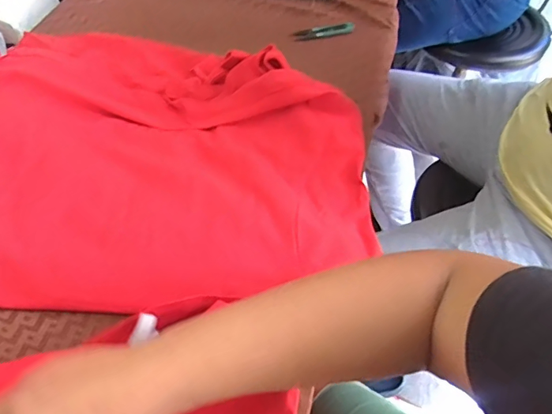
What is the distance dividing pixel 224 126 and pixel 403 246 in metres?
0.295

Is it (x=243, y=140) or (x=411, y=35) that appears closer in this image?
(x=243, y=140)

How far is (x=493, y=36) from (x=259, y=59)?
0.822 metres

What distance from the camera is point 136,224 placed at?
42.8 centimetres

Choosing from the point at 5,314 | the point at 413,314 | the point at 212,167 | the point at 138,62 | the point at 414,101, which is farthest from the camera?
the point at 414,101

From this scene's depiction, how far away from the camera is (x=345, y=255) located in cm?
42.0

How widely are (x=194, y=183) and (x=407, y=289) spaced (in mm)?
252

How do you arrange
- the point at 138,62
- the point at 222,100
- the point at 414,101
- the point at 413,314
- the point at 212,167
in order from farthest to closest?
the point at 414,101
the point at 138,62
the point at 222,100
the point at 212,167
the point at 413,314

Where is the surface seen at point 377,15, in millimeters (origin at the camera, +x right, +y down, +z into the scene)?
(169, -322, 770)

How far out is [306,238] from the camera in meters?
0.426

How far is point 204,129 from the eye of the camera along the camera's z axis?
0.534 meters

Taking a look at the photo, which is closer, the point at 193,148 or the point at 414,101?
the point at 193,148

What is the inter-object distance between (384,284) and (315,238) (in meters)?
0.136

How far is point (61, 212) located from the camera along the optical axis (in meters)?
0.430

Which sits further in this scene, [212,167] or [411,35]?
[411,35]

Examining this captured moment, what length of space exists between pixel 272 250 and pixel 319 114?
0.629 ft

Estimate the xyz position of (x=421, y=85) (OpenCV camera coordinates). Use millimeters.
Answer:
(270, -226, 856)

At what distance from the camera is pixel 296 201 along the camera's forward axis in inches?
18.07

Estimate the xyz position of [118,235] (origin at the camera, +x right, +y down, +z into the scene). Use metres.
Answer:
(-0.148, 0.027, 0.420)

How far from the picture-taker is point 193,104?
55.8 centimetres

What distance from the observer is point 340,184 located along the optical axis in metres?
0.499

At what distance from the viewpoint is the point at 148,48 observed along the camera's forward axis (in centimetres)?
64.3

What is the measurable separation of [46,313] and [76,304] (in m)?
0.035
